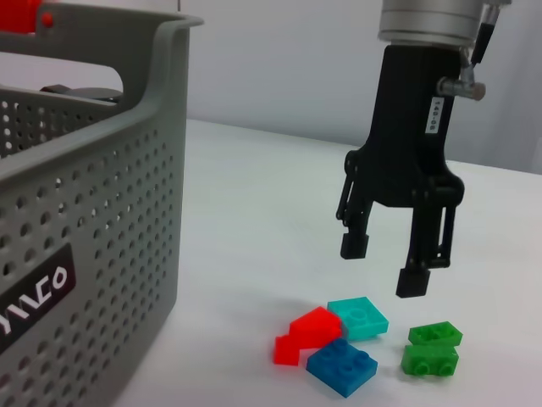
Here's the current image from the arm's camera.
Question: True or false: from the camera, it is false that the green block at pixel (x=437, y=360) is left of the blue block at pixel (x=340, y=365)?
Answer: true

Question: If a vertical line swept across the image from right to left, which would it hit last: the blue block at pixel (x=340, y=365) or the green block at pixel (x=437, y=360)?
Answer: the blue block

